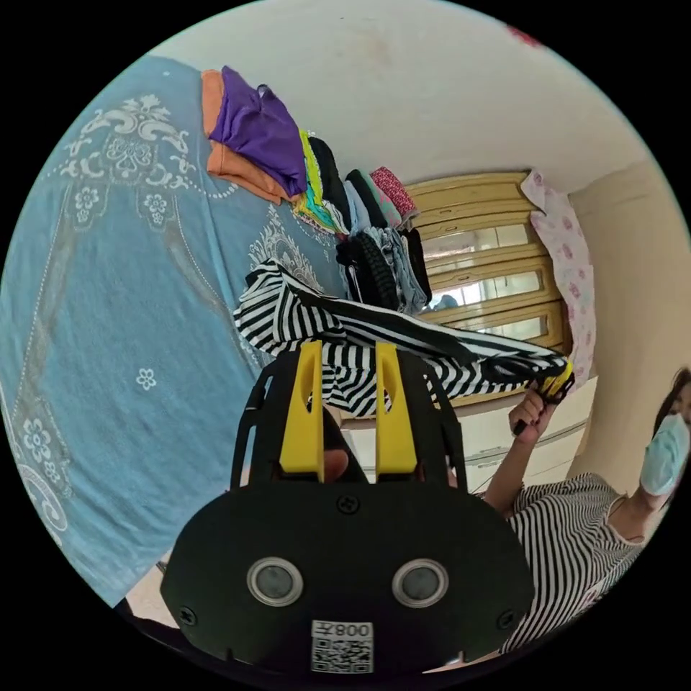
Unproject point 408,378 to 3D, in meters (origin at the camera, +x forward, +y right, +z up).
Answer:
(0.096, 0.029, -0.013)

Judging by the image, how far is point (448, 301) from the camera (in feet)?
4.287

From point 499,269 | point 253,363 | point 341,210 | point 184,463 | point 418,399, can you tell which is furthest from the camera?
point 499,269

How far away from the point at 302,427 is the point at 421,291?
766 millimetres

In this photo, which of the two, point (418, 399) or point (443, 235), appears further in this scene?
point (443, 235)

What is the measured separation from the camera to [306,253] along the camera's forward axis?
0.549m

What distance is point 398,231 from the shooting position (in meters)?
0.784

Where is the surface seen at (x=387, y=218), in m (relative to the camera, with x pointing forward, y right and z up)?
(0.840, 0.188, 0.643)

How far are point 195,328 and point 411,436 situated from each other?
26.2 cm

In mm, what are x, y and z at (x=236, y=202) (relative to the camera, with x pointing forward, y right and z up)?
(293, -218, 291)

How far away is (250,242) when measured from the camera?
32.8 centimetres

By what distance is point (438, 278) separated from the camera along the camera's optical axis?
1256mm

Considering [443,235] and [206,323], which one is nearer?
[206,323]

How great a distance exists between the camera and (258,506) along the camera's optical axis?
0.145ft

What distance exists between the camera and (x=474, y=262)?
1.168m

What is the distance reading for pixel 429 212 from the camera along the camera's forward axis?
1172 millimetres

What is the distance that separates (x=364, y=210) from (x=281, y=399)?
968 millimetres

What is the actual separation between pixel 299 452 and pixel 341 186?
2.732 ft

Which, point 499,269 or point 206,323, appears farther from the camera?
point 499,269

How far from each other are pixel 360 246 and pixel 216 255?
0.635m

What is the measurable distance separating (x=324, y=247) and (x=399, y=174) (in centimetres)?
93.7

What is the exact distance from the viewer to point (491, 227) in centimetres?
105.2

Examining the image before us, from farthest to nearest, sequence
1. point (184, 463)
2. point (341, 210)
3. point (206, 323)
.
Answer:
point (341, 210) → point (206, 323) → point (184, 463)
